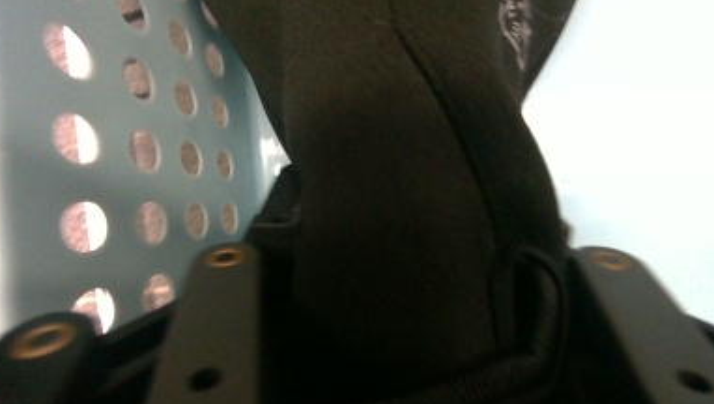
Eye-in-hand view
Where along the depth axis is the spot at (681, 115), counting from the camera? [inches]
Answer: 4.3
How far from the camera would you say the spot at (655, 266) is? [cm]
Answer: 10.9
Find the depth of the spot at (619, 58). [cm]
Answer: 11.1
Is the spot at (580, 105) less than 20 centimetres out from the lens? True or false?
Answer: True
